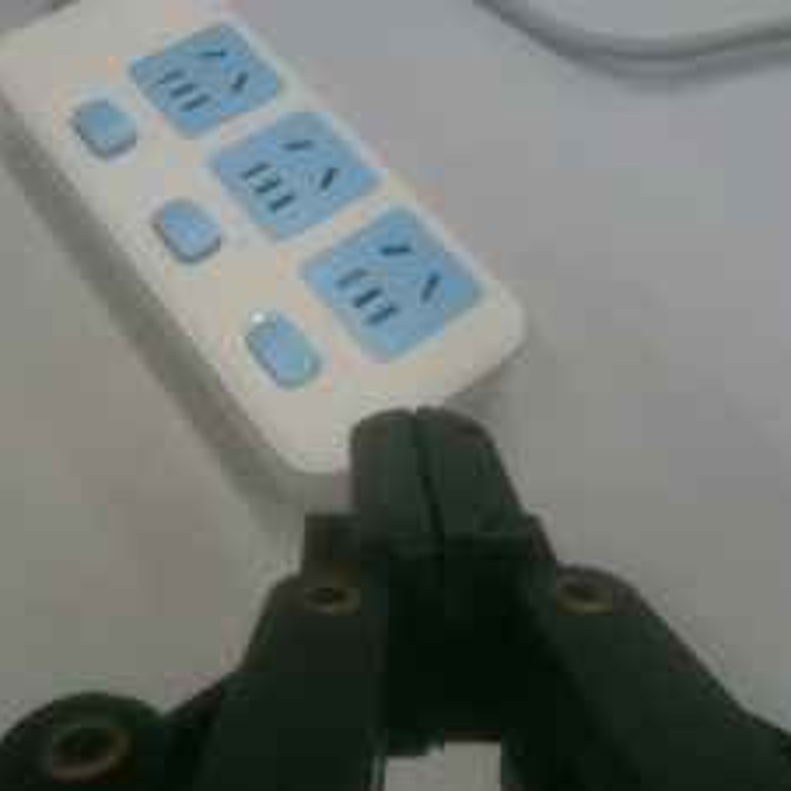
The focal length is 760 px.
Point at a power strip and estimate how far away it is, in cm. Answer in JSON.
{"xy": [337, 320], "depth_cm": 18.2}
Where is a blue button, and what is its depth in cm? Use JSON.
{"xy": [278, 341], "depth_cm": 17.9}
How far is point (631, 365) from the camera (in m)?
0.213
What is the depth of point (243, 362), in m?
0.177
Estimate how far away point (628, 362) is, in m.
0.214
